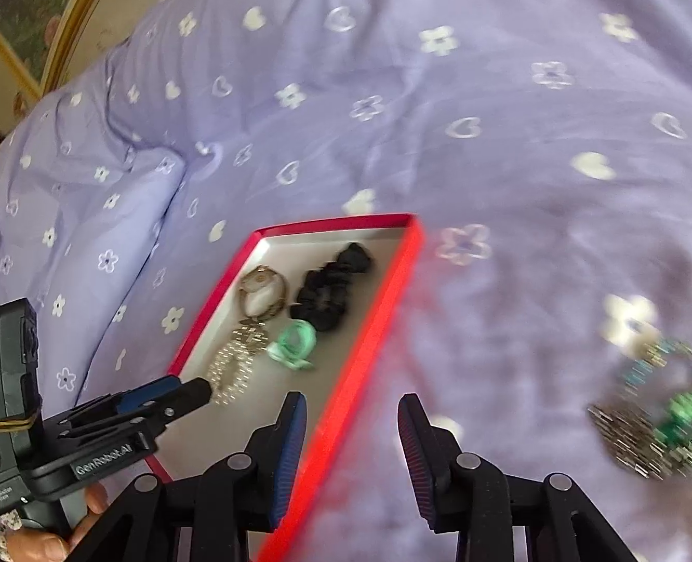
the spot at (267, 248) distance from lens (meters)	0.38
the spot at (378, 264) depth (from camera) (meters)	0.27
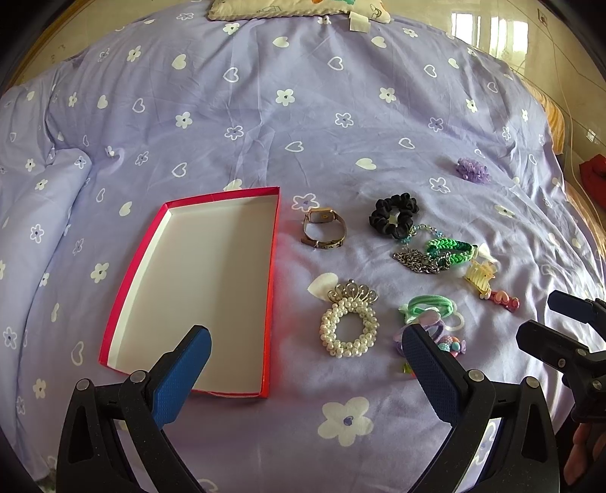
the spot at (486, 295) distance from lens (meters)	0.22
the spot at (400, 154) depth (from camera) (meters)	0.42
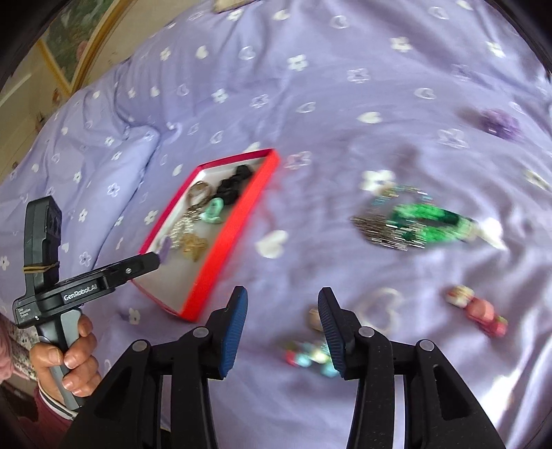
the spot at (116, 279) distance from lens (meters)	0.14
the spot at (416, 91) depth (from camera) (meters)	0.27
